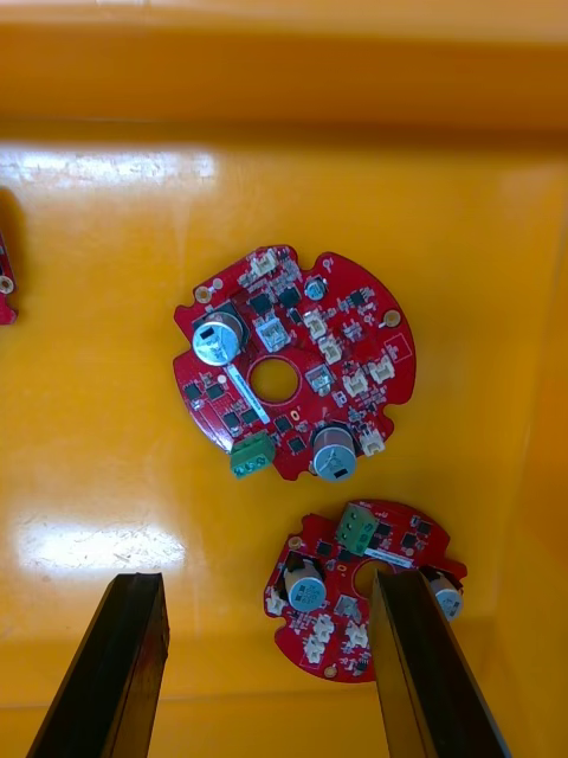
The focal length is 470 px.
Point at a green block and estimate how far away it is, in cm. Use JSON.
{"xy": [257, 451], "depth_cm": 17.9}
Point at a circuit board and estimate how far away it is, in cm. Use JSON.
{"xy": [334, 641], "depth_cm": 21.5}
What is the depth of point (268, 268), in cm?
16.0
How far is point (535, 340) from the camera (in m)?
0.19
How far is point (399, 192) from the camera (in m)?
0.17
